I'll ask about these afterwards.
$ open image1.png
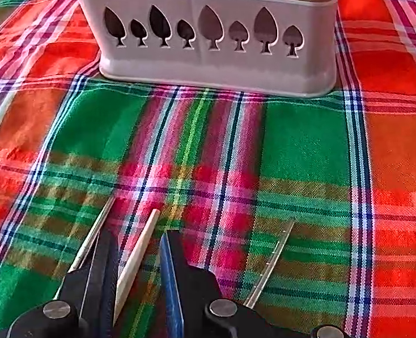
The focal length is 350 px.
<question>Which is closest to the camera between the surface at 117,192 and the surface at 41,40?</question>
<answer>surface at 117,192</answer>
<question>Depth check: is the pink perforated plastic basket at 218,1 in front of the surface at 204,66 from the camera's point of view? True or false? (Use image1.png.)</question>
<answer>true</answer>
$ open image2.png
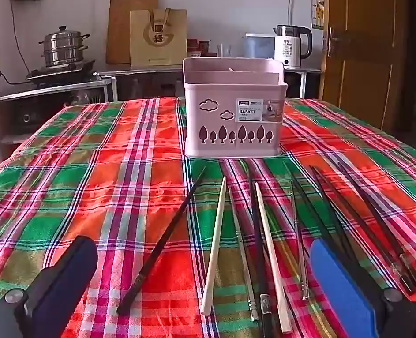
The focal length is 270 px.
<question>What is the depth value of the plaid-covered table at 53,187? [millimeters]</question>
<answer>312</answer>
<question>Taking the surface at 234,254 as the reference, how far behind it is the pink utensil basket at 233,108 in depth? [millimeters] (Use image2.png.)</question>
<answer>143</answer>
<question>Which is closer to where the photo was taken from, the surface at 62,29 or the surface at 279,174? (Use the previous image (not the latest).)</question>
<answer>surface at 279,174</answer>
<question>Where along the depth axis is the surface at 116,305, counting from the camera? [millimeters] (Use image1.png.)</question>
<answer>123</answer>
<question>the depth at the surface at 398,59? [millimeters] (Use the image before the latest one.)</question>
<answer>190</answer>
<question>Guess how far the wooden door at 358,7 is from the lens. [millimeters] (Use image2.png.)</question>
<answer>1234</answer>
